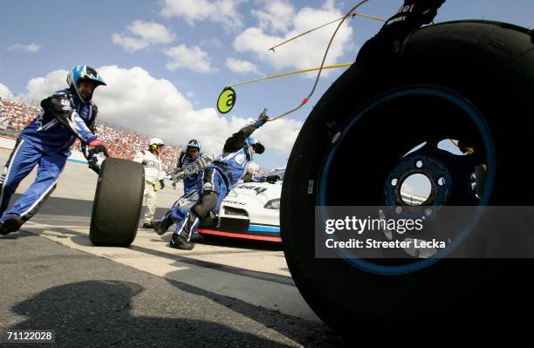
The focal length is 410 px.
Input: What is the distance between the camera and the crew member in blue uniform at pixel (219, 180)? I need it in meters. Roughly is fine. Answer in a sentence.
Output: The depth of the crew member in blue uniform at pixel (219, 180) is 4.46 m.
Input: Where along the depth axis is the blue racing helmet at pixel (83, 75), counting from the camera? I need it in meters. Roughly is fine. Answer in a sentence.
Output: The blue racing helmet at pixel (83, 75) appears at a camera distance of 3.64 m.
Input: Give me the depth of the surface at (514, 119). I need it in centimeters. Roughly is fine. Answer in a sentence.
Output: Seen from the camera, the surface at (514, 119) lies at a depth of 141 cm.
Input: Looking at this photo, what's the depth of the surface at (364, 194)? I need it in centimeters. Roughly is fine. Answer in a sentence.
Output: The distance between the lens and the surface at (364, 194) is 192 cm.
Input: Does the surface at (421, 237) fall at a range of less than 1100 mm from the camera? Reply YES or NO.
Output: NO
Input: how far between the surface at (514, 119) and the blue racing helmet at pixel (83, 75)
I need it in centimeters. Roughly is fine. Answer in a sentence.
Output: The distance of the surface at (514, 119) from the blue racing helmet at pixel (83, 75) is about 339 cm.
